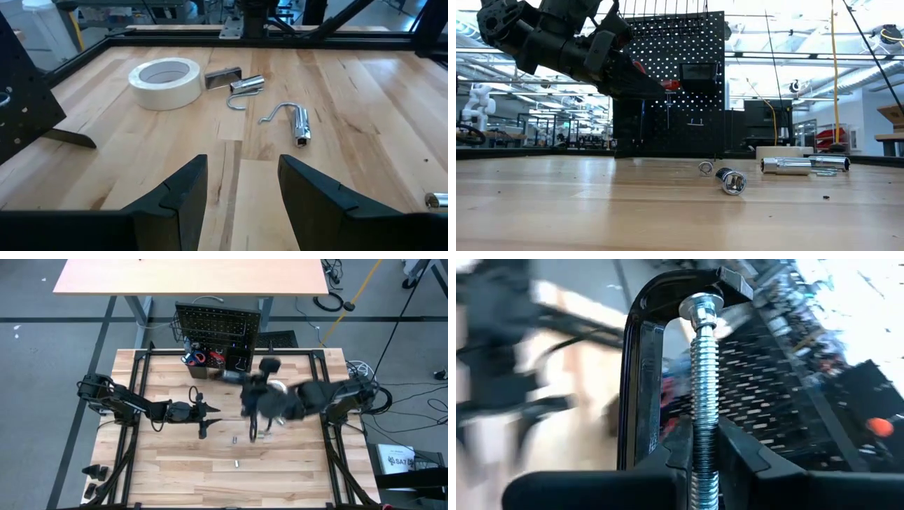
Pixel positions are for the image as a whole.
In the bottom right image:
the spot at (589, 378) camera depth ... 59 cm.
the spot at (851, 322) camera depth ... 312 cm.
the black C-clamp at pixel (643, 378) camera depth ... 13 cm.
